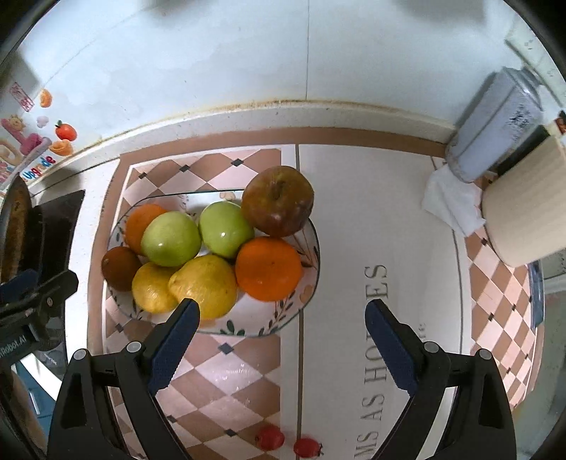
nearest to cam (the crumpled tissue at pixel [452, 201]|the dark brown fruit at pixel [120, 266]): The dark brown fruit
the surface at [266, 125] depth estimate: 28.9 centimeters
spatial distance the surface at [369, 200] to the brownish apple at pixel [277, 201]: 14.2 centimeters
